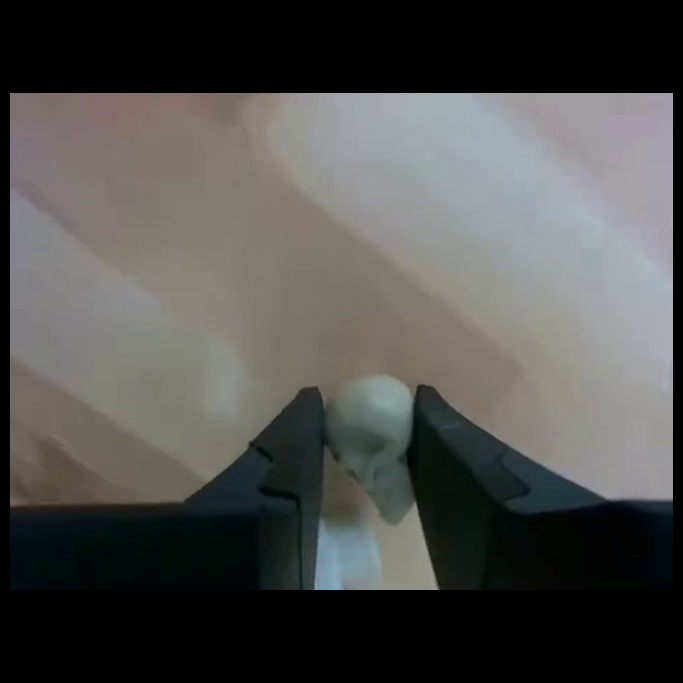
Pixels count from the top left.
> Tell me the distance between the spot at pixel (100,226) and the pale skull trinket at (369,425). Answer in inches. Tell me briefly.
Somewhere around 3.2 in.
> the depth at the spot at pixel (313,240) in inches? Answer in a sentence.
The spot at pixel (313,240) sits about 4.5 in away.
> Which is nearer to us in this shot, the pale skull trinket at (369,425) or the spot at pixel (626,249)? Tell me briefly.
Should be the pale skull trinket at (369,425).
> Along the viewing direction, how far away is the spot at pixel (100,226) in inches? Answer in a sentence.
The spot at pixel (100,226) sits about 4.3 in away.
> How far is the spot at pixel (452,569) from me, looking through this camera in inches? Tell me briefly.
Estimated at 3.1 in.
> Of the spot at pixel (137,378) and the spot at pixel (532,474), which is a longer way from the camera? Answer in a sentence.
The spot at pixel (137,378) is further away.
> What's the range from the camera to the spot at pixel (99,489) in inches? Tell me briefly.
Estimated at 4.5 in.
